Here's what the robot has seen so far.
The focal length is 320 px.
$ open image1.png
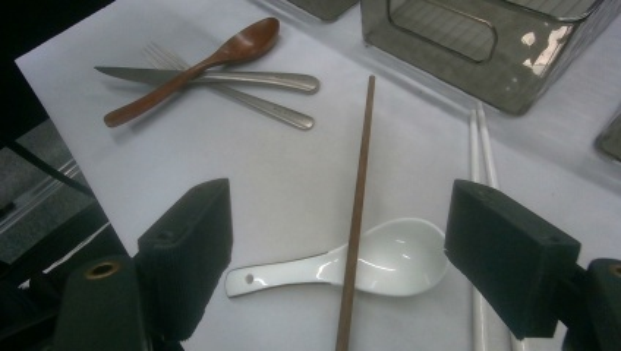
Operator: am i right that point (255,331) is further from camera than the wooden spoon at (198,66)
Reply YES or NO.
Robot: NO
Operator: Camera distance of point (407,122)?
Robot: 23.9 cm
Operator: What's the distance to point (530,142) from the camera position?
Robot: 21.3 cm
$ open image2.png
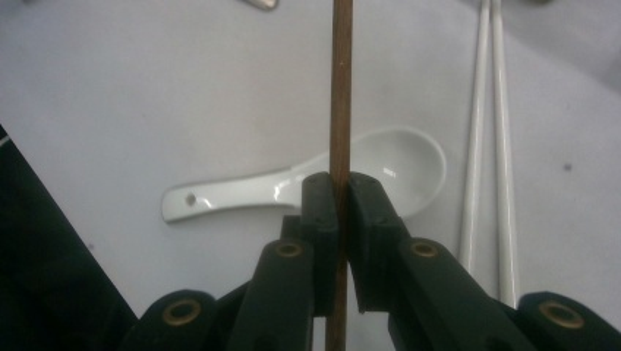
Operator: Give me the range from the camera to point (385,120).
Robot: 16.5 cm
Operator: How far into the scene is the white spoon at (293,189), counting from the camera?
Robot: 14.8 cm
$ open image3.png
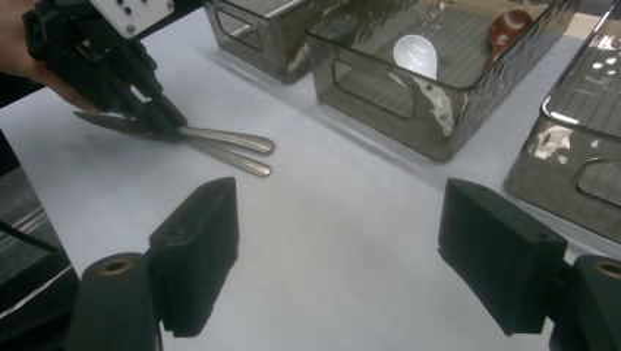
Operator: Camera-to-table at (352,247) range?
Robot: 23.1 cm
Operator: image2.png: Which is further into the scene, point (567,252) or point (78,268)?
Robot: point (78,268)
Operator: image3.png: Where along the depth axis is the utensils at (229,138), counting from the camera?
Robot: 31.4 cm
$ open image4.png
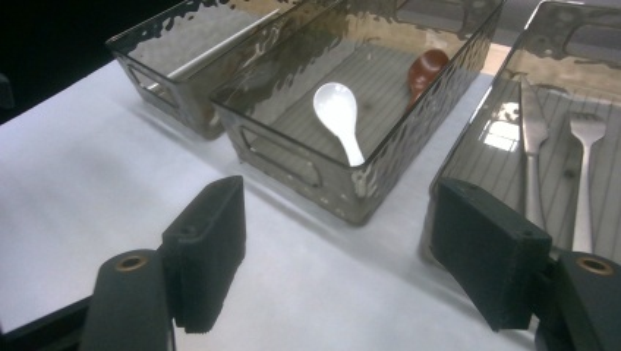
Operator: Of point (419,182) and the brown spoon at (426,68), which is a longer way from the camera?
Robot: the brown spoon at (426,68)
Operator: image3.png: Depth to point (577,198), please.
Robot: 20.0 cm
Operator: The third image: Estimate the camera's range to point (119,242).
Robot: 26.1 cm
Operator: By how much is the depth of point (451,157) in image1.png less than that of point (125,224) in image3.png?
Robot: 5.3 cm
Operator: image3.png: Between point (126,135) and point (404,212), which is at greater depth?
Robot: point (126,135)
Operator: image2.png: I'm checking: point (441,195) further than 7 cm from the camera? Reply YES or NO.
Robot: YES
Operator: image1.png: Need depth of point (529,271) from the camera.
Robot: 6.7 cm
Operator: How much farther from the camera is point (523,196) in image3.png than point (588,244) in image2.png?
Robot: 8.7 cm
